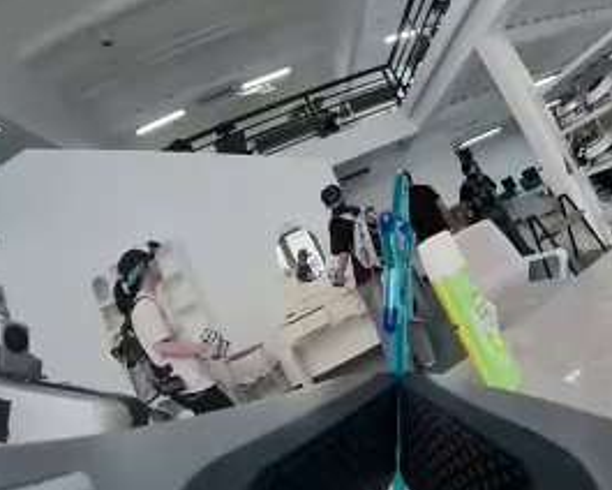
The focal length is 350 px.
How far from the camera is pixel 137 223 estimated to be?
3550 millimetres

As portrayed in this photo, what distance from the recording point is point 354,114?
17.846ft

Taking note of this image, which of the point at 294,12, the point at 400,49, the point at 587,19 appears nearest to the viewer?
the point at 587,19

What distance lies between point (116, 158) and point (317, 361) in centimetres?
295.6

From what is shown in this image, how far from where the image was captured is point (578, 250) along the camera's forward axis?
2.61 meters

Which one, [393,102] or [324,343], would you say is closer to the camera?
[324,343]

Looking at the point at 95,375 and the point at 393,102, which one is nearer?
the point at 95,375

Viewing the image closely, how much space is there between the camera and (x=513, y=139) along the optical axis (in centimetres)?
615.9

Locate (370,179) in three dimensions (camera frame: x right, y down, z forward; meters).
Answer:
(1.048, -1.090, 5.643)

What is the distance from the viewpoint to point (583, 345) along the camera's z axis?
1.245 ft

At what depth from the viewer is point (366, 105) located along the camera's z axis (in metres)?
5.43

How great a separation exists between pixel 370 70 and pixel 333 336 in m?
4.35

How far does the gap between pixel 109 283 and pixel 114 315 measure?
1.032ft

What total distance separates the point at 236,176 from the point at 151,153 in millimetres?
985

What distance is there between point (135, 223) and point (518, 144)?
6909mm

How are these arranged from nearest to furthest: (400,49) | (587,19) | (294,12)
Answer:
(587,19), (400,49), (294,12)

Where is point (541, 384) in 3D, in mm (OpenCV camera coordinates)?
(290, 190, 369)

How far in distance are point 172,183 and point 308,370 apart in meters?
2.28

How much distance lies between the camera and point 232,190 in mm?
3582

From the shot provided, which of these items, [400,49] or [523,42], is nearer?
[523,42]

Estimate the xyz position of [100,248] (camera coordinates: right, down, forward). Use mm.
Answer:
(-2104, 66, 3518)

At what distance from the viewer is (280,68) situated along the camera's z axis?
7684mm

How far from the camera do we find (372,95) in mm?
5353
